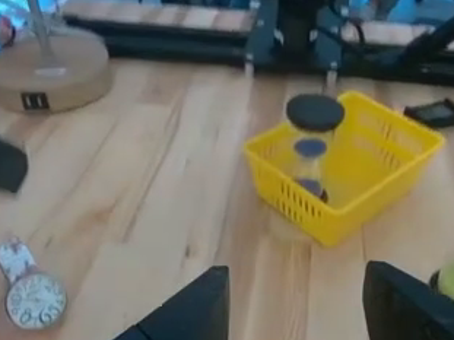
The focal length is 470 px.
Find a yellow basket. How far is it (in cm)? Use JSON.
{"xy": [383, 146], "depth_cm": 46.9}
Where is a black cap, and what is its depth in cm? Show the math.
Pixel: (316, 113)
Opposite edges: (286, 113), (343, 113)
Size in the image = 343 - 286 = 57 px
Actual size ~ 4.5 cm
Distance = focal length * actual size / size in the image = 470 * 4.5 / 57 = 37.1 cm
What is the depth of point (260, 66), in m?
0.61
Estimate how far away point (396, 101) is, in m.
0.58
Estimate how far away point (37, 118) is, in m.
0.53
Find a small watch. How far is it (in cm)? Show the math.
Pixel: (37, 296)
Opposite edges: (23, 243), (41, 328)
Size in the image = sqrt((41 - 23)**2 + (328 - 243)**2) = 87 px
Actual size ~ 6.5 cm
Distance = focal length * actual size / size in the image = 470 * 6.5 / 87 = 35.1 cm
